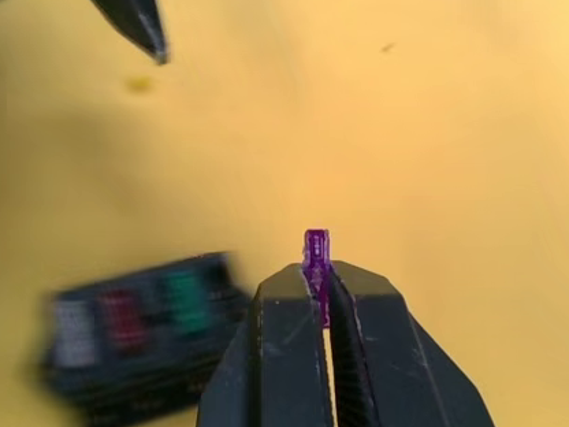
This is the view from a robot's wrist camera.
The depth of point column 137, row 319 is 17.9 centimeters.
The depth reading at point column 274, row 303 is 7.7 centimeters.
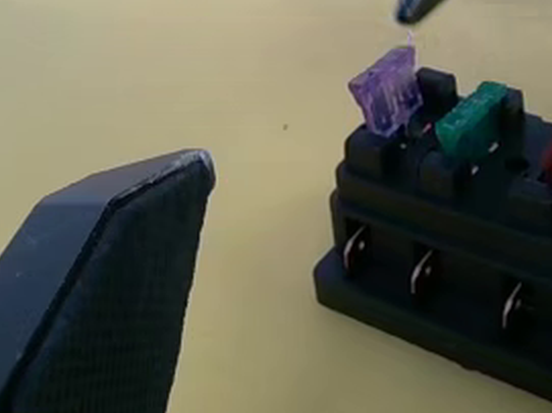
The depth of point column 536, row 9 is 24.8 centimeters.
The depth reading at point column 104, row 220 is 7.8 centimeters.
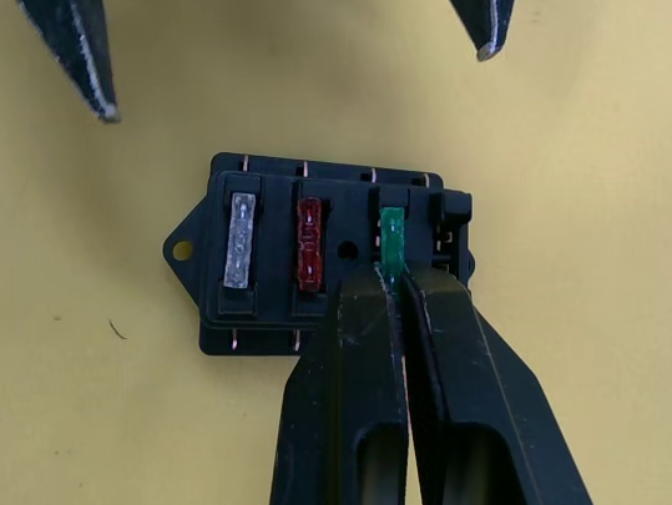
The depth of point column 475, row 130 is 15.0 centimeters.
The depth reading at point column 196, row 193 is 13.2 centimeters.
